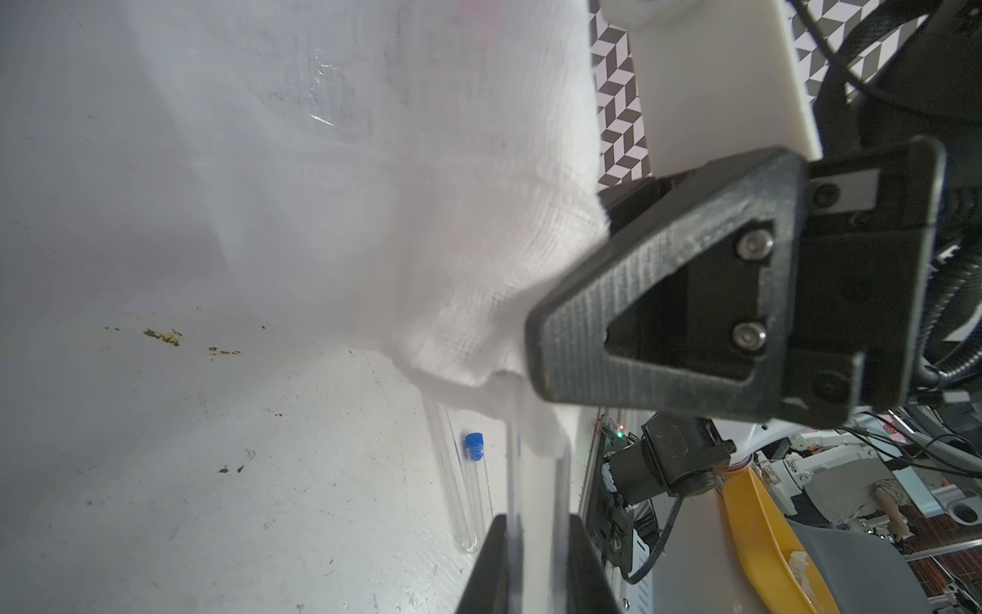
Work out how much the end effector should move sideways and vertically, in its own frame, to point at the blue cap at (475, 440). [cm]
Left: 3.8 cm, down: 13.6 cm
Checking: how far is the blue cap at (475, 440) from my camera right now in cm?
Around 30.8 cm
